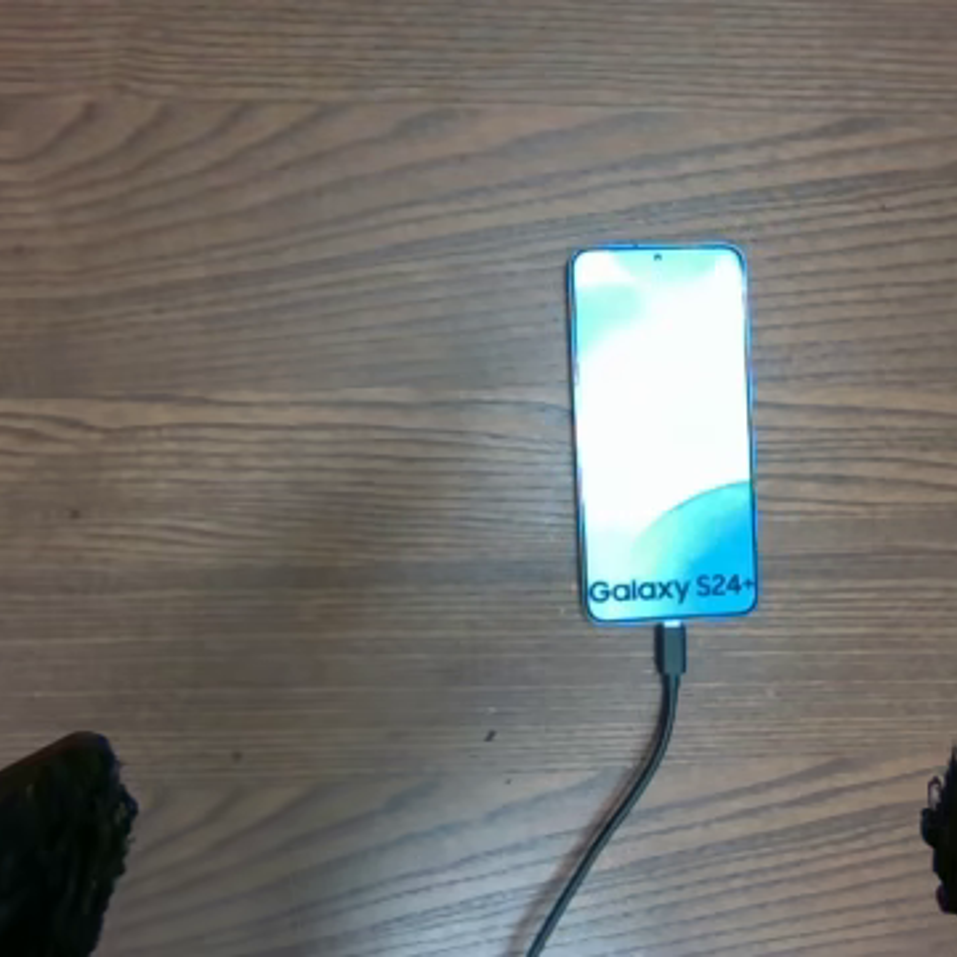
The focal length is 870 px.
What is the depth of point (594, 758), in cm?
36.8
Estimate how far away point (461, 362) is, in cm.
36.2
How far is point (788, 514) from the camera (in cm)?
37.6
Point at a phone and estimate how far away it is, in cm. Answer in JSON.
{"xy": [660, 328], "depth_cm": 36.3}
